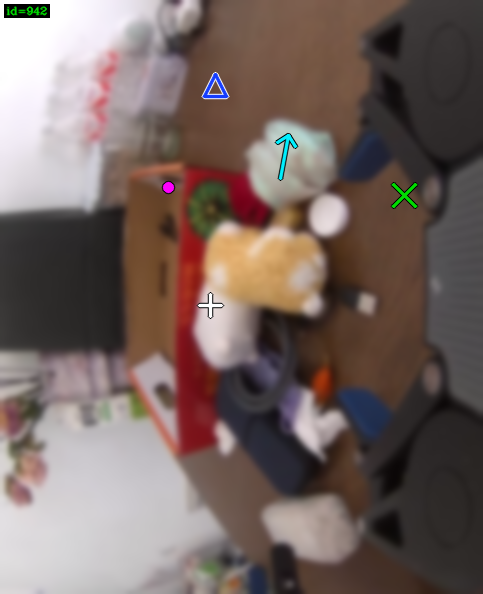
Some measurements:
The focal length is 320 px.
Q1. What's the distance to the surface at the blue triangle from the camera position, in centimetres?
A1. I'd say 34.5 centimeters.

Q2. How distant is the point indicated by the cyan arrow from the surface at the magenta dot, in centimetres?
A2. Somewhere around 31.1 centimeters.

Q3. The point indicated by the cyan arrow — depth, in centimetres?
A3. Approximately 18.7 centimeters.

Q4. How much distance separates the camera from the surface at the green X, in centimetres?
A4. It's roughly 16.8 centimeters from the lens.

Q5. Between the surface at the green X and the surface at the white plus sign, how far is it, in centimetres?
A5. Roughly 16.4 centimeters in a straight line.

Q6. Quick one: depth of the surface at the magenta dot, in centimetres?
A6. It's about 45.6 centimeters away.

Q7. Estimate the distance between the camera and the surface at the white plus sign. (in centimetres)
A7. 25.1 centimeters from the camera.

